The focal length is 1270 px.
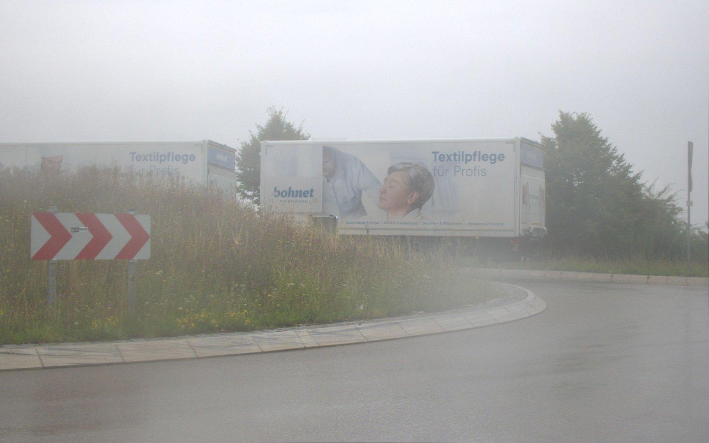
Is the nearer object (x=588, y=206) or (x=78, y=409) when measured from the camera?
(x=78, y=409)

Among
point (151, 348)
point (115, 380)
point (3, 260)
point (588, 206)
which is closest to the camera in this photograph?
point (115, 380)

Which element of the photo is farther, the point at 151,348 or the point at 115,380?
the point at 151,348

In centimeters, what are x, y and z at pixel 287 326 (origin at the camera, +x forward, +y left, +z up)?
(1414, 72, -121)

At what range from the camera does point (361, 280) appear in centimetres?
1834

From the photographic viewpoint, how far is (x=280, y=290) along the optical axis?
48.0ft

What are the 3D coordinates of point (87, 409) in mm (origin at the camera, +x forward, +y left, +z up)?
(9247, 1935, -1398)

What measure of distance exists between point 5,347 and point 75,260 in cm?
188

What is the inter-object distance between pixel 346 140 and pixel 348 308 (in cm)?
1904

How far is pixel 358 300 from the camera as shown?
1507cm

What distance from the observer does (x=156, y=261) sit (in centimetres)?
1408

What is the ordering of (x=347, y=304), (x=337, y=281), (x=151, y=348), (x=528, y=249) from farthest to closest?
(x=528, y=249), (x=337, y=281), (x=347, y=304), (x=151, y=348)

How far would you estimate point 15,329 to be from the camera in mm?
12428

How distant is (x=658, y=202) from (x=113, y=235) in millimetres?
34806

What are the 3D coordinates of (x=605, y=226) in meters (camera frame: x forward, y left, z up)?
(41.24, -8.25, -0.32)

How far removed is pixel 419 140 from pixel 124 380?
2278 centimetres

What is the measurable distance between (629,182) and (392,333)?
30.3 meters

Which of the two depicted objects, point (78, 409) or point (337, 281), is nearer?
point (78, 409)

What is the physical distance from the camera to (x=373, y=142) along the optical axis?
110 ft

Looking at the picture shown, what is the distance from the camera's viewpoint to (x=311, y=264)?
17136 mm

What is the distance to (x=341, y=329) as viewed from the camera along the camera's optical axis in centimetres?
1399

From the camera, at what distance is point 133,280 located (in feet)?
50.9

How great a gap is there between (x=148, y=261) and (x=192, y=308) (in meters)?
0.73
